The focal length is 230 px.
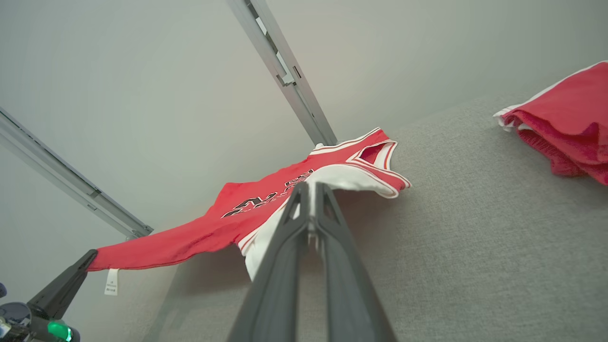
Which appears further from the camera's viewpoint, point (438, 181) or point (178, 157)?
point (178, 157)

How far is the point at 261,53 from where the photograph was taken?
62.5 cm

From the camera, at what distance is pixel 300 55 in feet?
2.042

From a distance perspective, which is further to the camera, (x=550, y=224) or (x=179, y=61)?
(x=179, y=61)

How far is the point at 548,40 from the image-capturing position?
1.718 ft

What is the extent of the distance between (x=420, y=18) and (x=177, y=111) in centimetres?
73.1

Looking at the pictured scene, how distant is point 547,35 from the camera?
51.8cm

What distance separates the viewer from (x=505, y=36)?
0.534 meters

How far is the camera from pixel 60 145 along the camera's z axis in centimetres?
87.3

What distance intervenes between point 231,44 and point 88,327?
71.5 cm

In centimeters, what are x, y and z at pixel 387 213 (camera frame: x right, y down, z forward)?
(9.9, 5.2, 27.3)

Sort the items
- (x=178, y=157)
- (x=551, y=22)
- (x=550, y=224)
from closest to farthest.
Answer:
(x=550, y=224), (x=551, y=22), (x=178, y=157)

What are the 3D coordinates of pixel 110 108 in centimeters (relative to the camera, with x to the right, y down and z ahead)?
(-63.9, -20.4, 75.9)

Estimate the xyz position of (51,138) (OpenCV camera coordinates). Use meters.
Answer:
(-0.971, -0.119, 0.858)

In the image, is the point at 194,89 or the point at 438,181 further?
the point at 194,89

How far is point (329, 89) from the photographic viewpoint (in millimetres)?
663

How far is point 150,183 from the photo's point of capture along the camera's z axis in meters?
0.949

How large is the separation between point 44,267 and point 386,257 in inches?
53.87

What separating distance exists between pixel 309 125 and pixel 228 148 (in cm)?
29.6

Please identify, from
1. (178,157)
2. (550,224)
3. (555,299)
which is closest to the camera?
(555,299)

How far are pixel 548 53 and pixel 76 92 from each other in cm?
135.5

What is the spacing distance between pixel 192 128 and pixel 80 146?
0.490 metres

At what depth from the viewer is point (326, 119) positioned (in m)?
0.718
